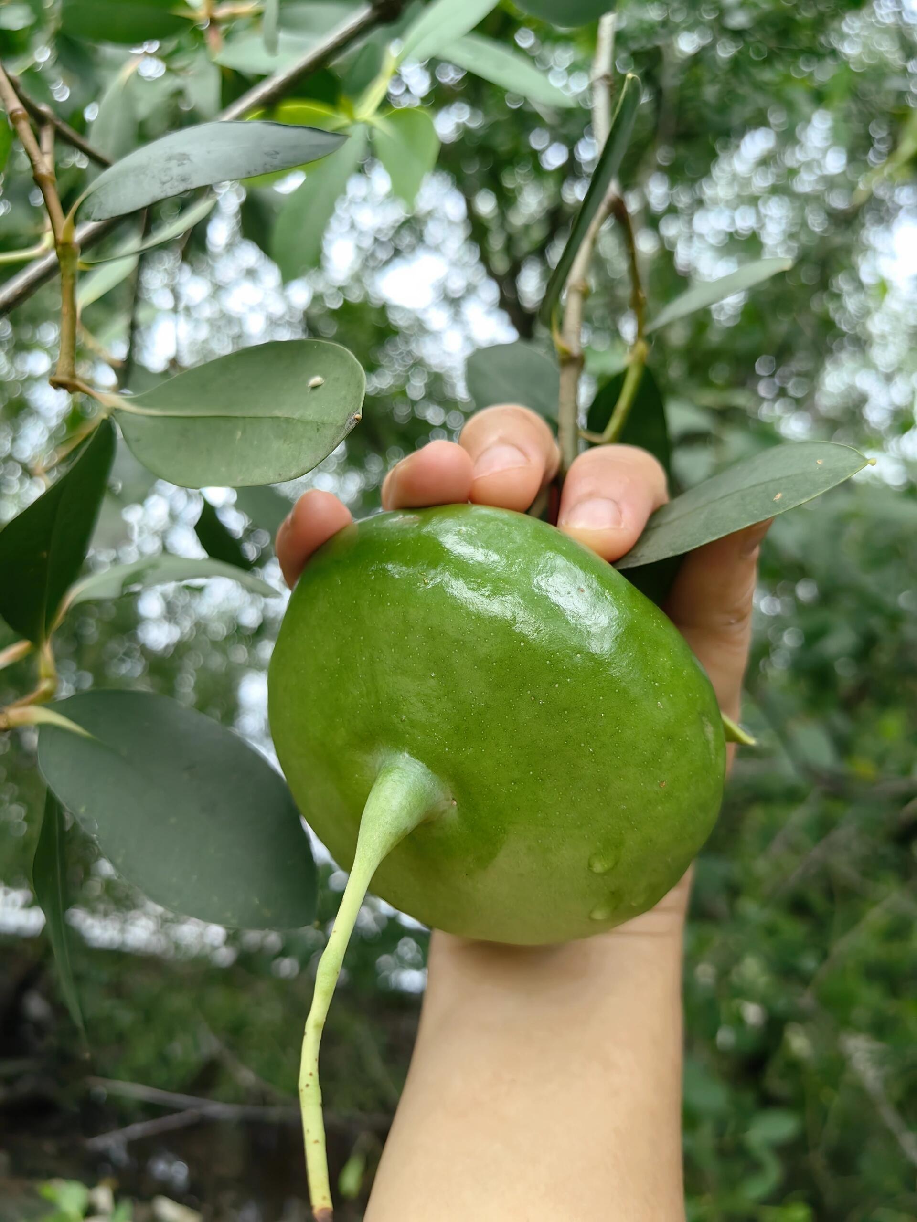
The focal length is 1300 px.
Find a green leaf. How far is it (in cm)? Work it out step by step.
Location: (182, 809)
Edges: (55, 706), (314, 912)
Span in pixels = √((314 - 55)² + (912 - 706)²) = 331 px
True span ≈ 7.1 cm
Distance = focal length × true span / span in pixels = 1300 × 7.1 / 331 = 27.9 cm
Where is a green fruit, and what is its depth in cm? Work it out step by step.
Location: (496, 721)
Edges: (309, 563), (680, 875)
Span in pixels = √((680 - 309)² + (875 - 563)²) = 485 px
True span ≈ 9.3 cm
Distance = focal length × true span / span in pixels = 1300 × 9.3 / 485 = 24.9 cm
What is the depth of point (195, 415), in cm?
26.1
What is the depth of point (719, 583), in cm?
36.3
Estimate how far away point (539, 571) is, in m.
0.253
